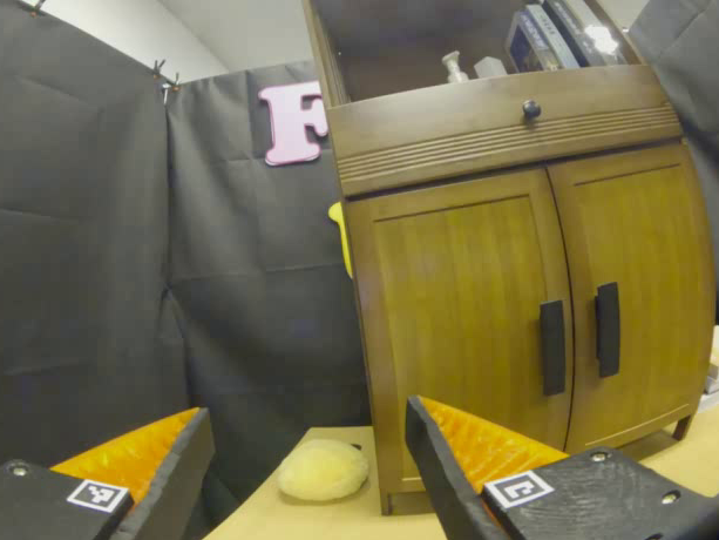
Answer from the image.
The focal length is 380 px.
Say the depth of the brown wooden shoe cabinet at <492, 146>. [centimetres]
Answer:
That's 41.2 cm.
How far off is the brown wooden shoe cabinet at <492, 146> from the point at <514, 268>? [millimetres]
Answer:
I get 165 mm.
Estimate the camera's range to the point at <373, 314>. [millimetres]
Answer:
Looks like 429 mm.
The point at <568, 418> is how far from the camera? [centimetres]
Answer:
Around 38.9 cm.
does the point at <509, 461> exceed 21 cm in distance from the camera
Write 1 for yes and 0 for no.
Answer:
0
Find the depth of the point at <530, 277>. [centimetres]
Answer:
The depth is 40.4 cm.
